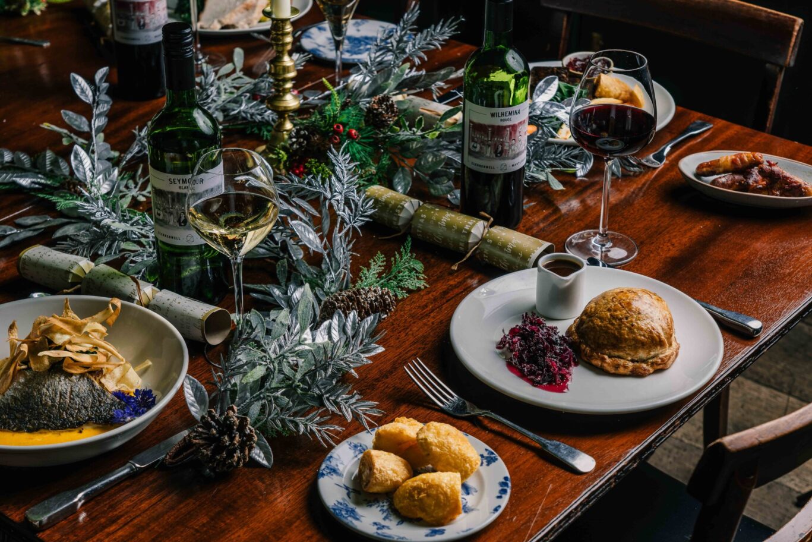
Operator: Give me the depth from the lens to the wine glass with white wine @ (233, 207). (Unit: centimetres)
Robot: 122.7 cm
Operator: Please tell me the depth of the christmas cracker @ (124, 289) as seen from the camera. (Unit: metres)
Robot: 1.310 m
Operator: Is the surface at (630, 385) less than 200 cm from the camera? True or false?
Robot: True
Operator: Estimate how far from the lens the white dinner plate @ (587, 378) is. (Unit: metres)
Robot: 1.228 m
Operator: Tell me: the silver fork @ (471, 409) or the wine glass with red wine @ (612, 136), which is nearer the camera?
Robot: The silver fork
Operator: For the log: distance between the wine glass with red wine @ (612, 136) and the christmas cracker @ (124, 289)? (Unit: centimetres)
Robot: 52.7 cm
